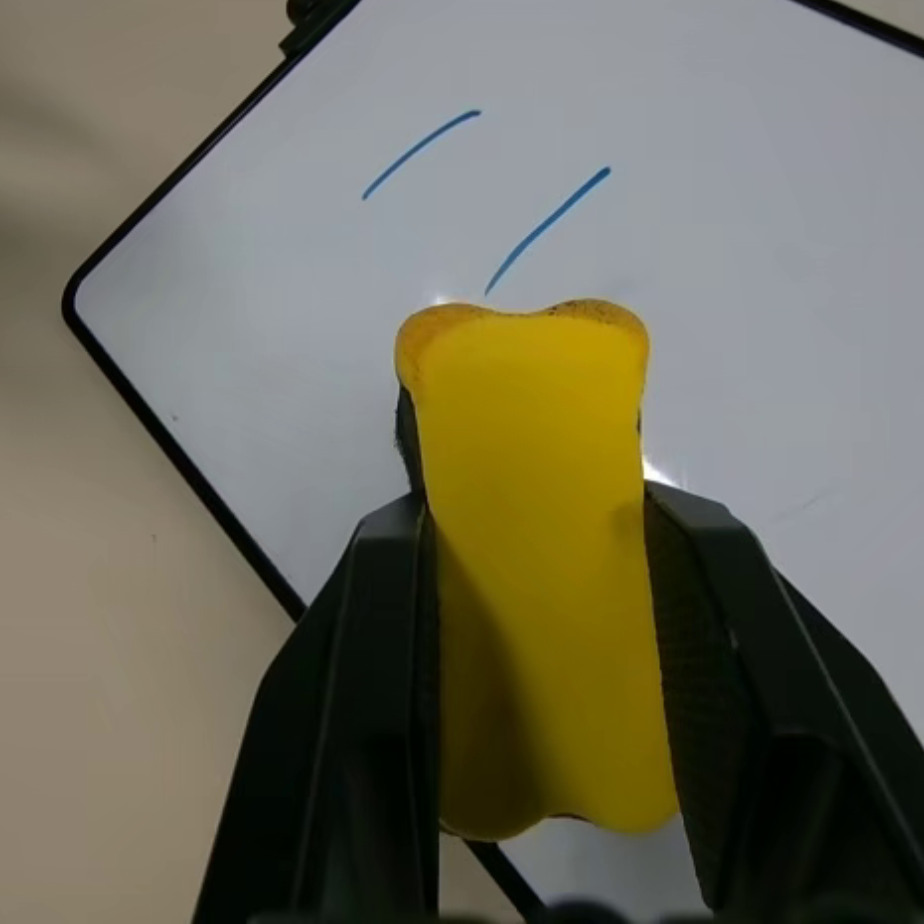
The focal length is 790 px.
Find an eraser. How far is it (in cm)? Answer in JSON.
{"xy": [539, 565], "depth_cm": 9.3}
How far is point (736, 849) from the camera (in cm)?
6.8
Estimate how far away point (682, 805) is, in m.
0.084
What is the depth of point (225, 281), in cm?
21.6
